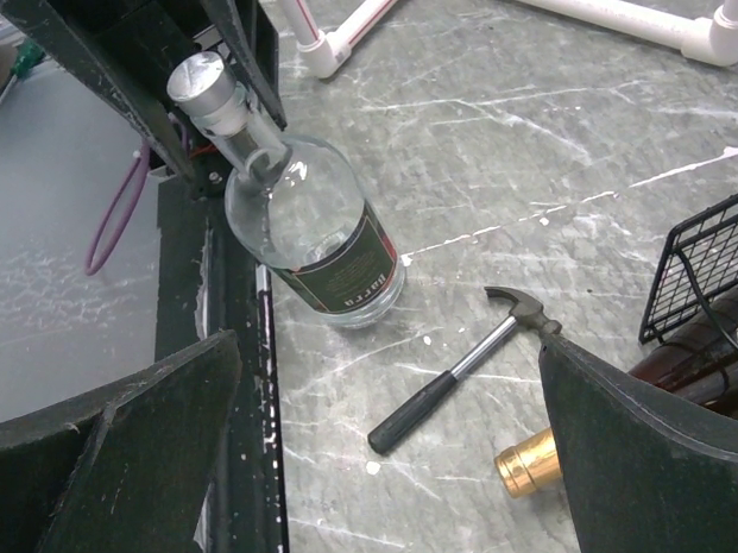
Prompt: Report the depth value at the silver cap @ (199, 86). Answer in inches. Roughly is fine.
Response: About 10 in

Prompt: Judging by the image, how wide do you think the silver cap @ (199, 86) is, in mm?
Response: About 30 mm

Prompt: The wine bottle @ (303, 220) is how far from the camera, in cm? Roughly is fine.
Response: About 32 cm

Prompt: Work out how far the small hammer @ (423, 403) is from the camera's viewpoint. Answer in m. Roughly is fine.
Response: About 0.39 m

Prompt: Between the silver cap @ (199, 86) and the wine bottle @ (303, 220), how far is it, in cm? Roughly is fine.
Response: About 9 cm

